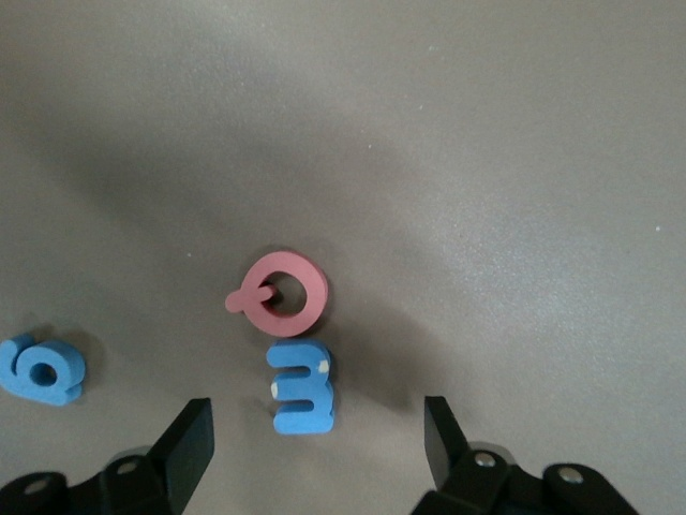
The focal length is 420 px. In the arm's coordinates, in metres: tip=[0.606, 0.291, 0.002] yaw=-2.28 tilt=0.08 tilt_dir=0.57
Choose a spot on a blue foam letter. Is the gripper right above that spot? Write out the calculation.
Blue foam letter: pixel (311, 417)
Where the gripper would land: (318, 410)
Gap right in the image ≈ -0.003 m
Gap up in the image ≈ -0.003 m
Image right, in the arm's axes = (cos(yaw), sin(yaw)) = (cos(-2.28), sin(-2.28)) = (-0.651, -0.759)
Image up, in the arm's axes = (-sin(yaw), cos(yaw)) = (0.759, -0.651)
Move = gap right · image right + gap up · image up = -0.003 · (-0.651, -0.759) + (-0.003) · (0.759, -0.651) = (0.000, 0.004) m
Target = tip + move = (0.606, 0.291) + (0.000, 0.004) = (0.606, 0.295) m
Length of the move = √(0.000² + 0.004²) = 0.004 m
Lined up (within 0.02 m)? 0.004 < 0.02, so yes
